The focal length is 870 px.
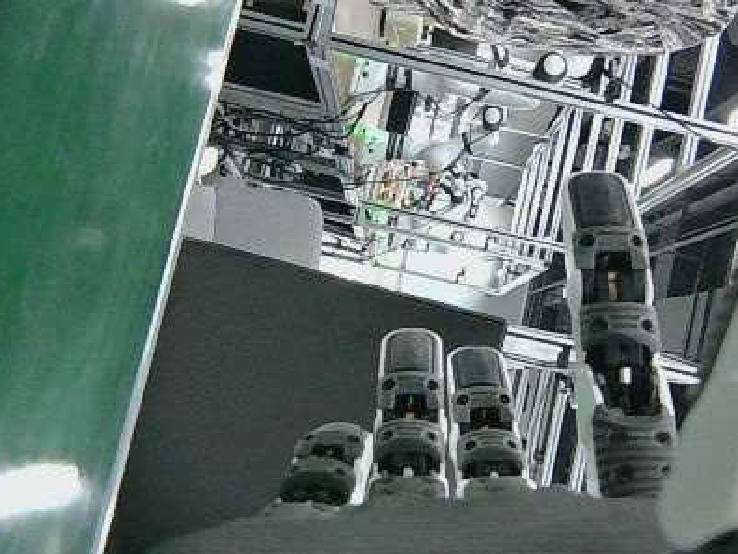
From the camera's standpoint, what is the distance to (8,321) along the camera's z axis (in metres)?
0.142

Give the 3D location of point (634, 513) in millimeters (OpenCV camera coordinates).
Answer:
(28, 25, 89)

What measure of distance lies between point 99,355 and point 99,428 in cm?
2.7

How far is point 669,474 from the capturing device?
7.5 cm

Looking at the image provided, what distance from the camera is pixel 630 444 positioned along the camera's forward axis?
0.556 ft

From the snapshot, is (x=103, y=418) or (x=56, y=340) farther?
(x=103, y=418)

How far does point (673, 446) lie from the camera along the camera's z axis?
6.45 inches

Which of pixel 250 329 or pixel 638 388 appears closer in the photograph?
pixel 638 388

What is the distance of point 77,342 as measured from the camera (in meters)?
0.188

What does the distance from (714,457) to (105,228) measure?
5.76 inches

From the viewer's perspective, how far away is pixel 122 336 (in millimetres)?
228

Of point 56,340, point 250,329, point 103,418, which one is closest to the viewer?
point 56,340

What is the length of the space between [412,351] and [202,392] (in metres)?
0.320

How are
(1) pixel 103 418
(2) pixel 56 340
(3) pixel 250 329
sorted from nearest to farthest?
(2) pixel 56 340, (1) pixel 103 418, (3) pixel 250 329

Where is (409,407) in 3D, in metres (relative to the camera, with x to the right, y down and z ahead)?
(0.010, 0.034, 0.223)

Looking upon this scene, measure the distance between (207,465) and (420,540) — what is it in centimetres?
47.5

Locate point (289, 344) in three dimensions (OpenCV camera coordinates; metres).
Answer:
(-0.048, 0.041, 0.530)

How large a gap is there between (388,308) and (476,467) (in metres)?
0.313

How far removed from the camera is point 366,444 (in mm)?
206

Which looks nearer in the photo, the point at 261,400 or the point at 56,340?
the point at 56,340

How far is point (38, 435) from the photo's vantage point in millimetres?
174

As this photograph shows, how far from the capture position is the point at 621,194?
0.206 meters

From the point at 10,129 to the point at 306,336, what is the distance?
1.343 ft
